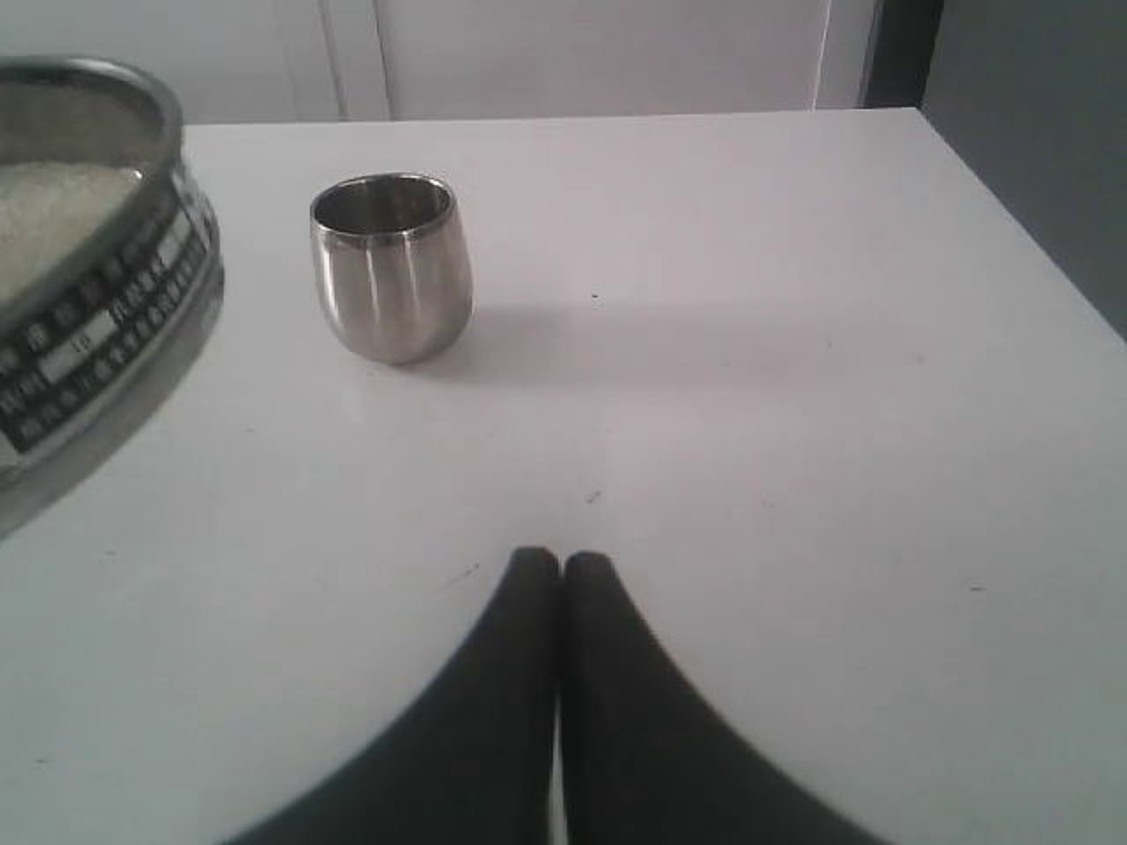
[request] Width across the small steel cup at pixel (390, 242), please. Measure in centimetres.
[reply] 7.2 centimetres
